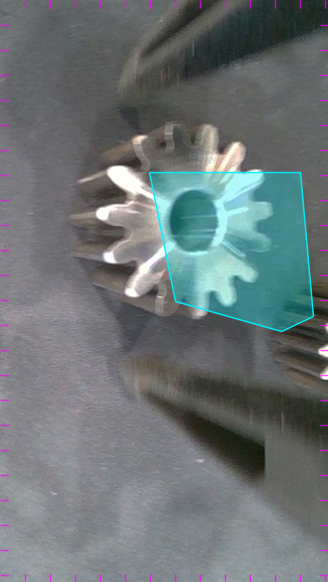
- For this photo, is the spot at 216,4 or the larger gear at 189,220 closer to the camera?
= spot at 216,4
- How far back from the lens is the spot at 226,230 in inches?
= 4.3
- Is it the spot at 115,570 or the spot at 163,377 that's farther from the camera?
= spot at 115,570
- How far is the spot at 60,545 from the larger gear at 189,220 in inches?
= 4.2
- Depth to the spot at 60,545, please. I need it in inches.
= 5.3
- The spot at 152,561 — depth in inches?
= 6.0
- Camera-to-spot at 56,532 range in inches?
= 5.3
